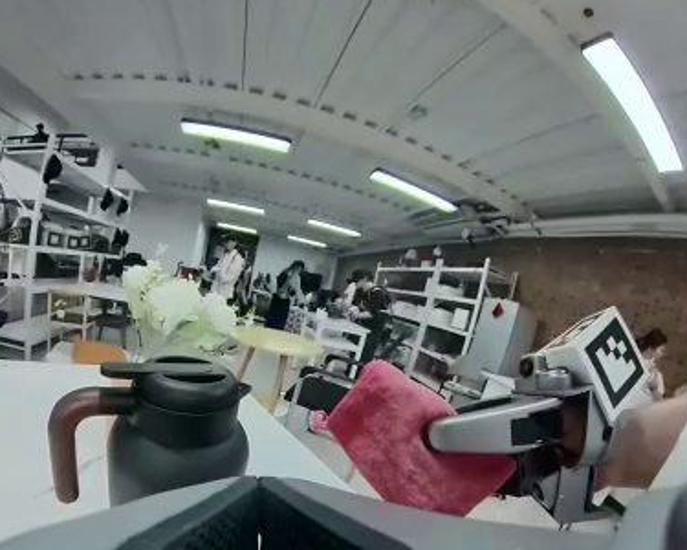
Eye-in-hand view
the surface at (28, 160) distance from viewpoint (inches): 56.9
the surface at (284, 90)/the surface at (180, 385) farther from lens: surface at (284, 90)
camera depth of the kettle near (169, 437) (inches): 5.8
